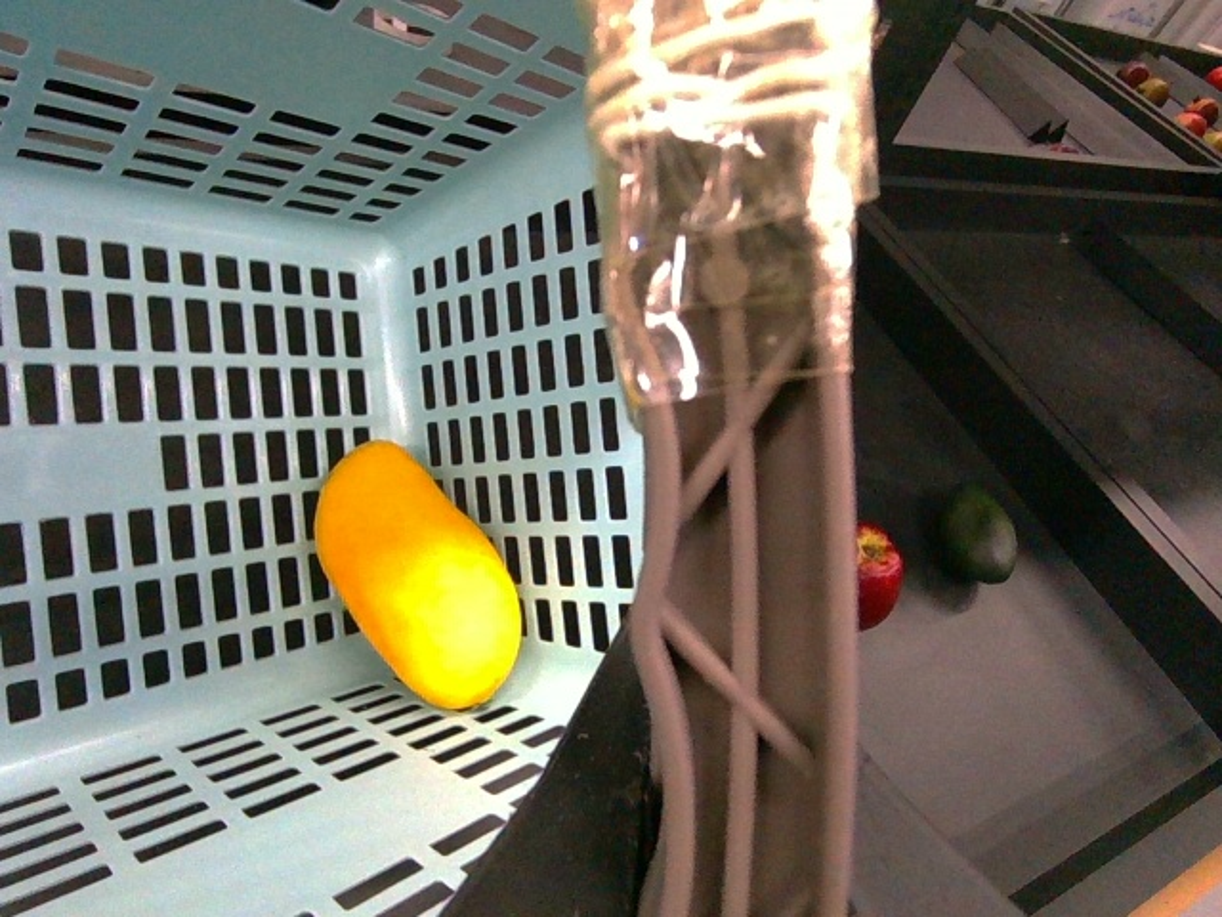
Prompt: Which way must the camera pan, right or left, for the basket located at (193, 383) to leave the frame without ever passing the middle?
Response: right

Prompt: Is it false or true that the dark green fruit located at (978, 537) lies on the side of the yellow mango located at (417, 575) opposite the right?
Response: false

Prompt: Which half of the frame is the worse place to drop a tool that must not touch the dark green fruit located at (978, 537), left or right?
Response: right

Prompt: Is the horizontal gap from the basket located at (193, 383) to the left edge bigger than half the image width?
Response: no

